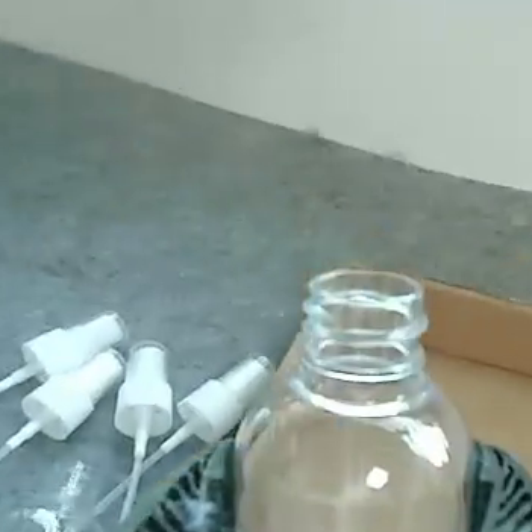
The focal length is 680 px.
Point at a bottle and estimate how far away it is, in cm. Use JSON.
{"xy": [353, 453], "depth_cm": 10.5}
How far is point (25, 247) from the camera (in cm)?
37.2
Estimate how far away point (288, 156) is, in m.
0.465
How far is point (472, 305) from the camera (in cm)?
31.5
